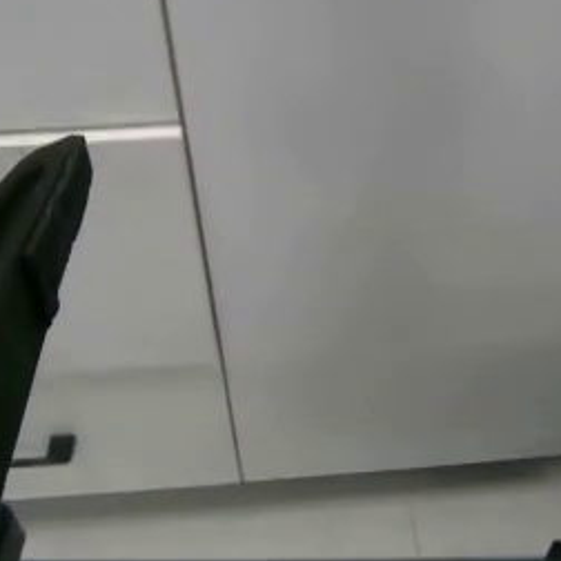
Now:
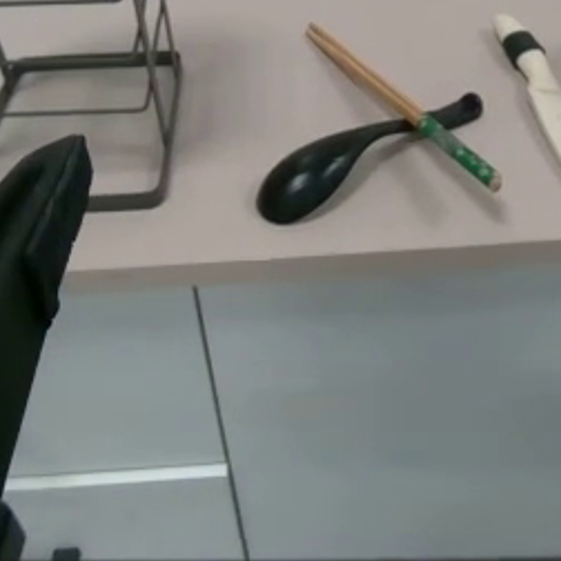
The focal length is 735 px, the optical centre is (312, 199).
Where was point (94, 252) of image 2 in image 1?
out of view
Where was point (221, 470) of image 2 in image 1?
[174, 127]
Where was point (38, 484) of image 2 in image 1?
out of view
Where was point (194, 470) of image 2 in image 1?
[139, 125]
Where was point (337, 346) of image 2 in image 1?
out of view
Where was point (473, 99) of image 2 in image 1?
out of view
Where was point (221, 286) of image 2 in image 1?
out of view
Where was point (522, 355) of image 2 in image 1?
out of view
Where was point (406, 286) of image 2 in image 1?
out of view
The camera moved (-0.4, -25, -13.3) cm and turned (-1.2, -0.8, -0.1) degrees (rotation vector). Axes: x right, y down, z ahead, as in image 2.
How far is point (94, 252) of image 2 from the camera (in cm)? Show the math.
Match in image 1: out of view, so can't triangulate
Estimated depth ≈ 38.3 cm
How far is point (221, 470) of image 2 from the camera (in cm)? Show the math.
Match in image 1: (174, 127)
Lens distortion: small
With the camera's turn undone = (174, 127) rotated by (1.2, 0.8, 0.1) degrees = (184, 111)
Shift in y = 111 − 470 = -359 px
Pixels from centre = 111 − 199 = -88 px
Depth = (focal length × move down − pixels from centre × move ahead) ÷ shift = (735 × (-25) − (-88) × (-13.3)) ÷ (-359) = (-18375 − 1170.4) ÷ (-359) = -19545.4 ÷ (-359) = 54.4 cm
